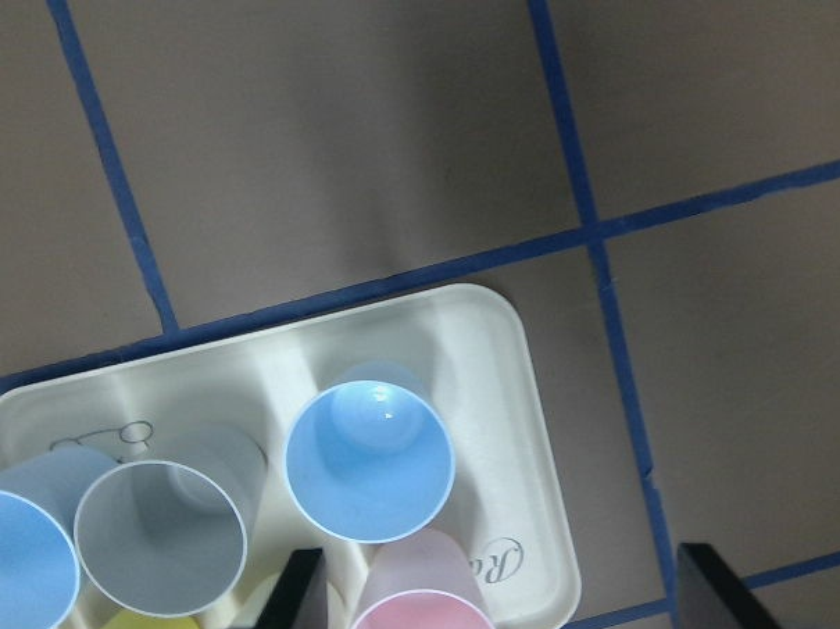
Q1. left or right of the jaws: the IKEA cup @ (x=42, y=489)
A1. left

Q2. Estimate the camera's range to the IKEA cup @ (x=42, y=489). (Unit: m)
A2. approximately 0.296 metres

